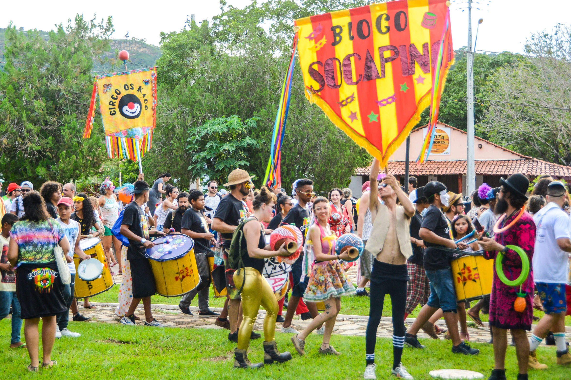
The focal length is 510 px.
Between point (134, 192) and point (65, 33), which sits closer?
point (134, 192)

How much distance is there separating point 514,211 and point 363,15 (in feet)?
8.05

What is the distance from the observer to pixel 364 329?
22.4 ft

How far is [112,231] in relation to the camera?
7062mm

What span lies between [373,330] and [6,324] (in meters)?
5.26

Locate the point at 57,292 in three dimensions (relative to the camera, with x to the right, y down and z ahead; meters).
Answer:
(-2.26, 1.02, 5.07)

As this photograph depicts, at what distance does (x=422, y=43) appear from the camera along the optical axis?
204 inches

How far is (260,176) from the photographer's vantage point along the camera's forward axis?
74.1 feet

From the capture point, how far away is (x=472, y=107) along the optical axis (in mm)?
23097

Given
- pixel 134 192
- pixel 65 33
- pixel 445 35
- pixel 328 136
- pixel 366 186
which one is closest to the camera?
pixel 445 35

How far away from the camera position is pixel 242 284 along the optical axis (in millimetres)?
5183

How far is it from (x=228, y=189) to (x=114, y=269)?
1080 cm

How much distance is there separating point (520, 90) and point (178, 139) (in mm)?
21623

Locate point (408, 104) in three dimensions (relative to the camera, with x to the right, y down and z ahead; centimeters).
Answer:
(123, -85, 516)

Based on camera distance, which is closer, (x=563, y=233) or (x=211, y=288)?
(x=563, y=233)

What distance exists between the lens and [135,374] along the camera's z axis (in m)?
5.08

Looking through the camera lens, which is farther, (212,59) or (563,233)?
(212,59)

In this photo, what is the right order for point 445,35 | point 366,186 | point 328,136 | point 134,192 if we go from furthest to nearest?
point 328,136
point 366,186
point 134,192
point 445,35

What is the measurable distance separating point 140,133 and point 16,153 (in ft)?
48.5

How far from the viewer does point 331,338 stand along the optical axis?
20.7 feet

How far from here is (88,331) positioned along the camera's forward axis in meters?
6.58

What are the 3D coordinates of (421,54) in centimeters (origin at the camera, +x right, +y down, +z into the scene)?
(136, -136, 517)

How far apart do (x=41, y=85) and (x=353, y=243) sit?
24049 millimetres
